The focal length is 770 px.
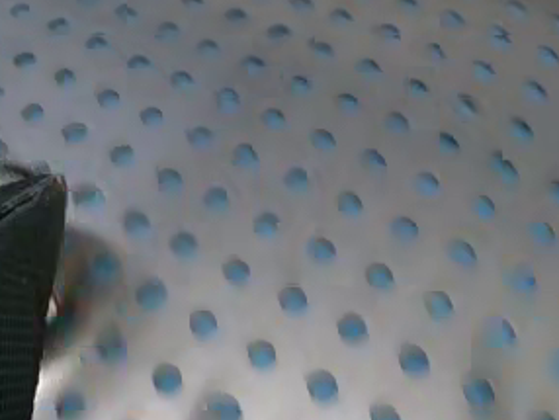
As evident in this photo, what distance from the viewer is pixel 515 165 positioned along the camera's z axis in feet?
0.67

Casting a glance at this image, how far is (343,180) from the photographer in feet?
0.66

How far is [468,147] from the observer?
0.677 ft

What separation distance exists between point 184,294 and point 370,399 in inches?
1.90

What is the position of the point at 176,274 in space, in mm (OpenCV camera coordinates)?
(-25, 15, 186)

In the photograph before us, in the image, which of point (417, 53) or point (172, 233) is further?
point (417, 53)

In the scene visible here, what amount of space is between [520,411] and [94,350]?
0.09 m

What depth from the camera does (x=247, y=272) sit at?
0.19 m

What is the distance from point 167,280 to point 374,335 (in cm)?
5.0

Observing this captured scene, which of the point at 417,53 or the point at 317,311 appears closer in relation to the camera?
the point at 317,311

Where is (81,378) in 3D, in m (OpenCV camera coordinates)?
(-0.044, 0.037, 0.171)

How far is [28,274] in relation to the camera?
87 millimetres

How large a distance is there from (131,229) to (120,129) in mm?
32

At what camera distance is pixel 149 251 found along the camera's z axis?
0.19 m

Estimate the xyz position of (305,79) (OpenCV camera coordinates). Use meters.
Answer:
(0.007, -0.038, 0.219)

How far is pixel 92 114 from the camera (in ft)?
0.70

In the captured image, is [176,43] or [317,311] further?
[176,43]

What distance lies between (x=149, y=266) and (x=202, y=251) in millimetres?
13

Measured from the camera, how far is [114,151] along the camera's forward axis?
8.10 inches

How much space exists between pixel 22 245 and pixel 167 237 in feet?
0.35

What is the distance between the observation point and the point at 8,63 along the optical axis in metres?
0.22
